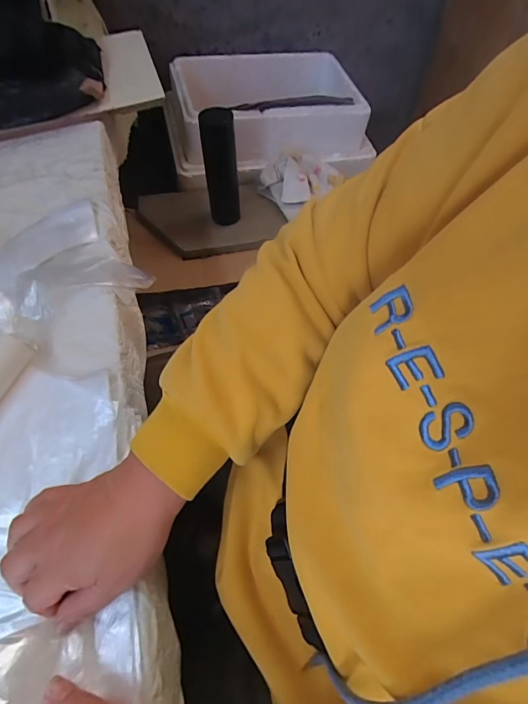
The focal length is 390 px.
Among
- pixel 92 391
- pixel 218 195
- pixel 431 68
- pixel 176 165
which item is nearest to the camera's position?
pixel 92 391

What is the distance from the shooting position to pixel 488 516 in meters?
0.152

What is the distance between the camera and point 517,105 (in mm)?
163

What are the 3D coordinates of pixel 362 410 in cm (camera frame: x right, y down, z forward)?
(5.2, 3.1, 20.5)

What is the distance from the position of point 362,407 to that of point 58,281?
0.378 m

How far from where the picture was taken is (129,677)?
28.8 centimetres

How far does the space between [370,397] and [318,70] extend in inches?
42.42

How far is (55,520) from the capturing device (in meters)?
0.285

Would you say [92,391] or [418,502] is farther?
[92,391]

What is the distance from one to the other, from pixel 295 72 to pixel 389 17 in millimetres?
237

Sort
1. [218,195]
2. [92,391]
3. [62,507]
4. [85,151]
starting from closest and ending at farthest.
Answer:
[62,507], [92,391], [85,151], [218,195]

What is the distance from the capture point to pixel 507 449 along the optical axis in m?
0.159

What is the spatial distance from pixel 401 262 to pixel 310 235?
0.255 feet

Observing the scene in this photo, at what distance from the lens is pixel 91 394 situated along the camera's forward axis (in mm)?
382

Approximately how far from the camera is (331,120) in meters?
0.850

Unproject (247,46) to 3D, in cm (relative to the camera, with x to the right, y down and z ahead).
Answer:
(-3.8, -68.6, 87.9)

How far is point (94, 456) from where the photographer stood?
357 mm

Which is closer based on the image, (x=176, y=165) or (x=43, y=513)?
(x=43, y=513)

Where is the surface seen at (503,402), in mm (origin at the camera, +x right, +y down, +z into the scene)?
(101, 21, 166)

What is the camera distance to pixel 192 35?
33.98 inches

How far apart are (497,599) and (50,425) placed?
36.8 centimetres

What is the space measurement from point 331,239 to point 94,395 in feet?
0.874

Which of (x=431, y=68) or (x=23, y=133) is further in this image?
(x=431, y=68)
